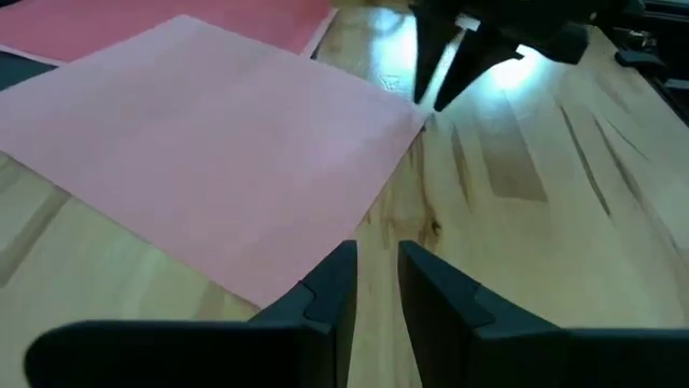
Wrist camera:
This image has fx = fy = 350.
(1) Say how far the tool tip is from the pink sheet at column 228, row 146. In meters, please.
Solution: ~0.206 metres
